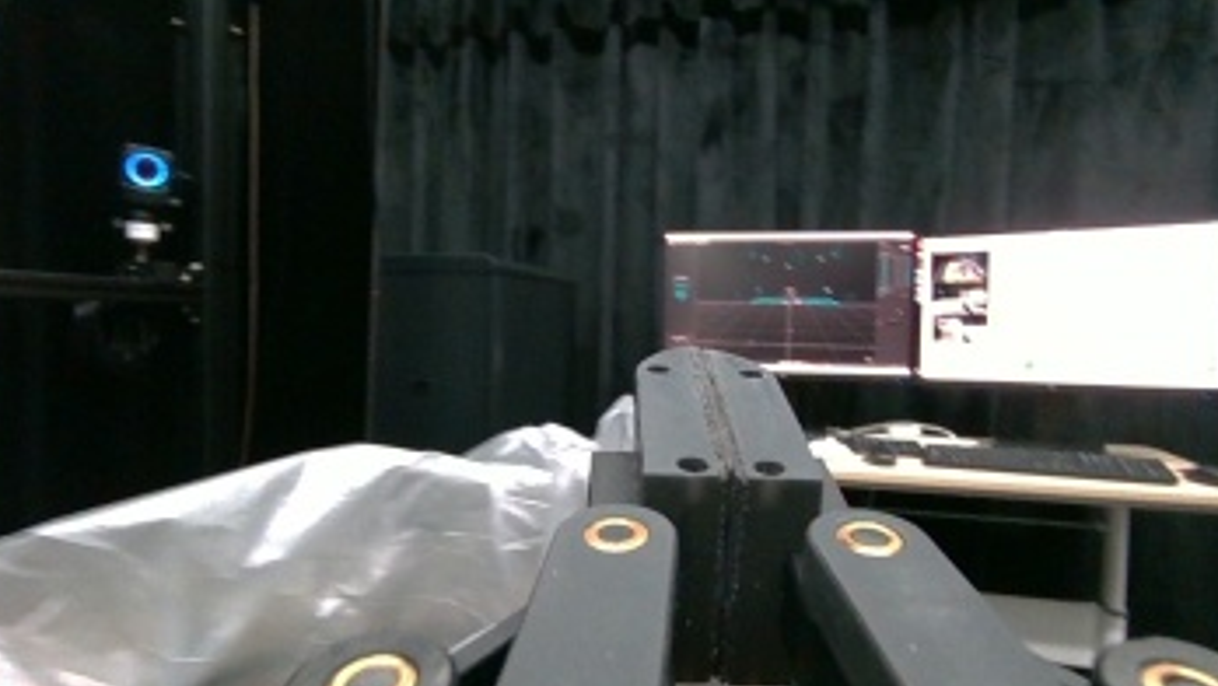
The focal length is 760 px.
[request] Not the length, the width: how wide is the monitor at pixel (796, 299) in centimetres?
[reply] Edge to edge, the monitor at pixel (796, 299) spans 34 cm.
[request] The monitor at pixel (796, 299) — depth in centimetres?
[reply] The depth of the monitor at pixel (796, 299) is 185 cm.
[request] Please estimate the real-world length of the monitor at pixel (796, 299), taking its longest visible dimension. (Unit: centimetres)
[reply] The physical length of the monitor at pixel (796, 299) comes to roughly 60 cm.
